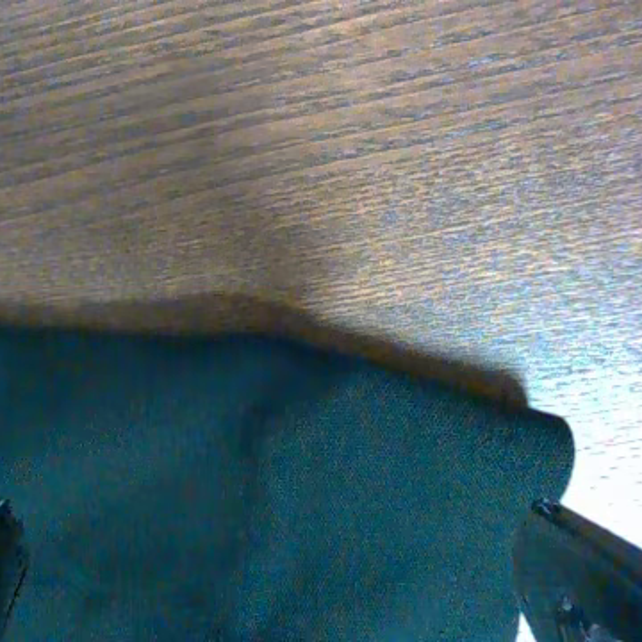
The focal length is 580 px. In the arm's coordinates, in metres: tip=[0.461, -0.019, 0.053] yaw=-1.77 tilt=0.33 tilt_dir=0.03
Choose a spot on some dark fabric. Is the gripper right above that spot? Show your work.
Dark fabric: pixel (268, 493)
Where the gripper would land: (283, 430)
Error right in the image: about -0.003 m
Error up in the image: about -0.018 m
Image right, in the arm's axes = (cos(yaw), sin(yaw)) = (cos(-1.77), sin(-1.77)) = (-0.198, -0.980)
Image up, in the arm's axes = (-sin(yaw), cos(yaw)) = (0.980, -0.198)
Move = error right * image right + error up * image up = -0.003 * (-0.198, -0.980) + (-0.018) * (0.980, -0.198) = (-0.017, 0.007) m
New position = tip + move = (0.461, -0.019) + (-0.017, 0.007) = (0.444, -0.012) m
Length of the move = sqrt((-0.017)^2 + 0.007^2) = 0.018 m
Lined up (within 0.02 m)? 0.018 < 0.02, so yes
